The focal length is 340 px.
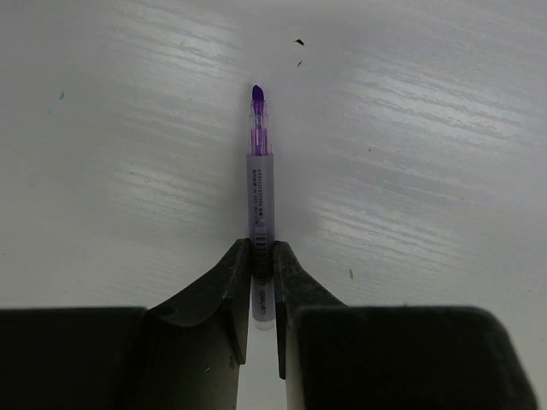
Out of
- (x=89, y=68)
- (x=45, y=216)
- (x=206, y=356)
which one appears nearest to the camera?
(x=206, y=356)

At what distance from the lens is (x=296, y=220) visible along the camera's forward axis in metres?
0.152

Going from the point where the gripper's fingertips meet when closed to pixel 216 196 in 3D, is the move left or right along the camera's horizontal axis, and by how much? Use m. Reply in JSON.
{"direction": "left", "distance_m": 0.020}

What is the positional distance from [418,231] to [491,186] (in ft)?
0.120

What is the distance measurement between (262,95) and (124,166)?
6.6cm

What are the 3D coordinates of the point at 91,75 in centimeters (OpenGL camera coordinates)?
(-7.1, 5.2, -12.7)

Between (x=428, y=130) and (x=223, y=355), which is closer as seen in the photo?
(x=223, y=355)

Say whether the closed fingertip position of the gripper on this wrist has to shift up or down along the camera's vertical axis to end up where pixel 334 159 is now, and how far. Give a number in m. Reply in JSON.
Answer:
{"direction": "up", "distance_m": 0.038}

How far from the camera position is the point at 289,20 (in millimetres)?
121

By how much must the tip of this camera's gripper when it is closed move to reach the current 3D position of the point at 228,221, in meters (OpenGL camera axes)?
(-0.016, 0.011, -0.003)

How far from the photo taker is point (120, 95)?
130mm

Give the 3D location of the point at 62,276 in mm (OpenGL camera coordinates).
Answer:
(-105, -33, -163)

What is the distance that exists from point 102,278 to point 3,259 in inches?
1.84

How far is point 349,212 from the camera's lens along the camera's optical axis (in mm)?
151

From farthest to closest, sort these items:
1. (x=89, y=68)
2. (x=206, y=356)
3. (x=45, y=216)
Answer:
(x=45, y=216)
(x=89, y=68)
(x=206, y=356)

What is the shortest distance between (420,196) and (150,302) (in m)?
0.140

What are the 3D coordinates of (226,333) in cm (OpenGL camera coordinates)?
(-1.2, -3.1, -8.2)

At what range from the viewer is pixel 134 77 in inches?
5.03

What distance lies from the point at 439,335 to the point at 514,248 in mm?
162

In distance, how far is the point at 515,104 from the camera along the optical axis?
13.4 cm

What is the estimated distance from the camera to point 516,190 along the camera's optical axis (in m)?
0.148

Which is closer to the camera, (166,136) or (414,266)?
(166,136)

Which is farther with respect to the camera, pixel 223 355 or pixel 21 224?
pixel 21 224

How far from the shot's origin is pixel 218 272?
10.3 centimetres

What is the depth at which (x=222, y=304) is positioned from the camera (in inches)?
3.14

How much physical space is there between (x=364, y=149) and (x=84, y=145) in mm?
117

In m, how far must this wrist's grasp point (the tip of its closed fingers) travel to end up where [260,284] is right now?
0.021
